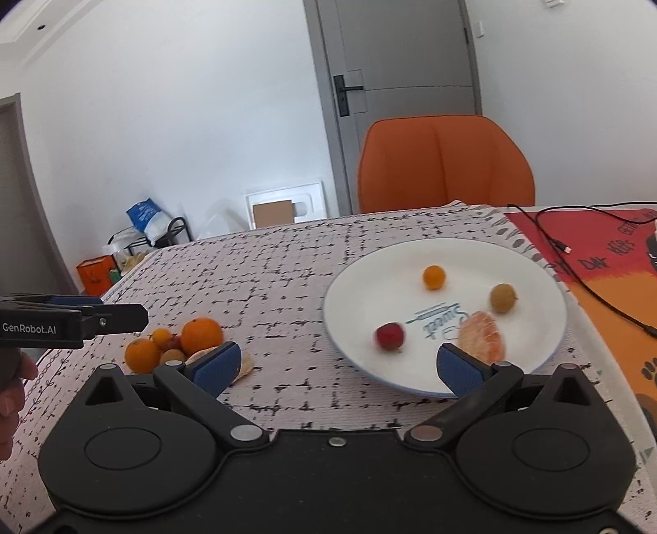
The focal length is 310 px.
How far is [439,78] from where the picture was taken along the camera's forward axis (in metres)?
1.364

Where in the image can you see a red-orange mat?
(608, 263)

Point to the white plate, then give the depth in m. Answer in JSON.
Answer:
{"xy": [353, 288], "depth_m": 0.287}

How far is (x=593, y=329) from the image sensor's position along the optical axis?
19.4cm

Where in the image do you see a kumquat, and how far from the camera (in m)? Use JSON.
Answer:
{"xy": [434, 277], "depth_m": 0.294}

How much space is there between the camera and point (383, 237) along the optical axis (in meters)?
0.423

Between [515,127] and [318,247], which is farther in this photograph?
[515,127]

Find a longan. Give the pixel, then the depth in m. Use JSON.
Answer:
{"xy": [502, 297], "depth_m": 0.239}

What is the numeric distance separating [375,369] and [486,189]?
0.706 metres

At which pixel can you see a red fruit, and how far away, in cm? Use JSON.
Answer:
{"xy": [389, 336], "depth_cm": 23.4}

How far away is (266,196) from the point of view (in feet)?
5.716

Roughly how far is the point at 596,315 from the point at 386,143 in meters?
0.615

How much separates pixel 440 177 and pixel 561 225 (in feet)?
1.322

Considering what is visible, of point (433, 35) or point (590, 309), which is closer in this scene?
point (590, 309)

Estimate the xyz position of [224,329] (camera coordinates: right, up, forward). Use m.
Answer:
(-0.120, -0.062, 0.306)

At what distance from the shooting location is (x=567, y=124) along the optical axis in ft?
2.429

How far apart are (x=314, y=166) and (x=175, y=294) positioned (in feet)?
4.688

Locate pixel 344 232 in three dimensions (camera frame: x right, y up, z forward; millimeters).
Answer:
(11, 60, 474)

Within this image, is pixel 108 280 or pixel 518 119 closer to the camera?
pixel 518 119

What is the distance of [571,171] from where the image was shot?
79.4cm

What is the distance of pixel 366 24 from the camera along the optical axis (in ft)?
4.069

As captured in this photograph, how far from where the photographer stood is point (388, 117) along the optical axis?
1.498 meters
